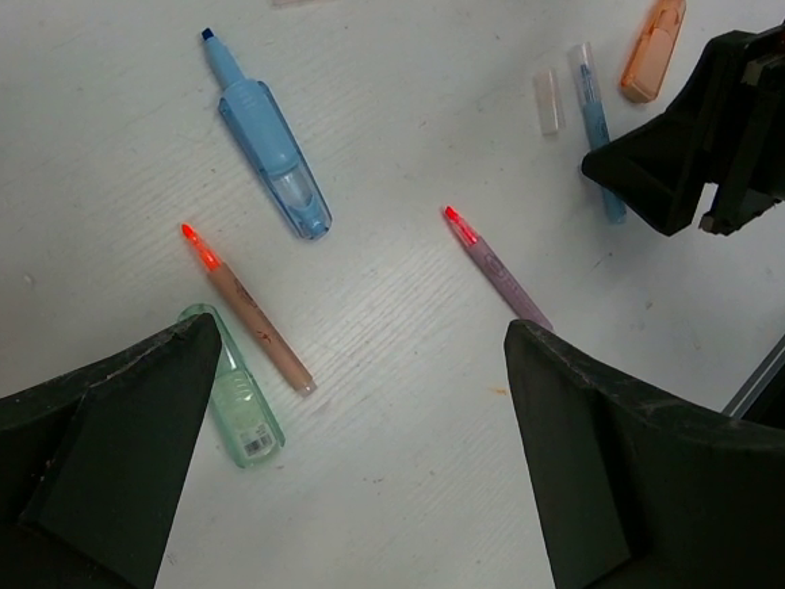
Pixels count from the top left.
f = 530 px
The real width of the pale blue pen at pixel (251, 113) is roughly 26 millimeters.
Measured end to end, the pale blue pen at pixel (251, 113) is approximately 118 millimeters.
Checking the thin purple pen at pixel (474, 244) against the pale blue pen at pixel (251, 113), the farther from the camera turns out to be the thin purple pen.
